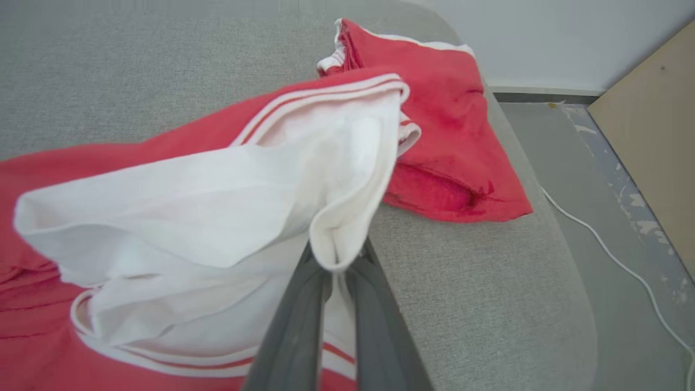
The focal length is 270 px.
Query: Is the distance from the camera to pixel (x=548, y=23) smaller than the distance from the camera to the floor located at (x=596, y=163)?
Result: yes
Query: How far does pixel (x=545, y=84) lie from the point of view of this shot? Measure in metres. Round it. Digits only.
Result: 0.79
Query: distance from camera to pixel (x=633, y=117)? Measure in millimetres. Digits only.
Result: 808
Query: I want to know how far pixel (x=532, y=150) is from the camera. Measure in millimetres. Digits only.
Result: 835
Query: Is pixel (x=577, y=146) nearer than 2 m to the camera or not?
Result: yes
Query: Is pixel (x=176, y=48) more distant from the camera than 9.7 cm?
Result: yes
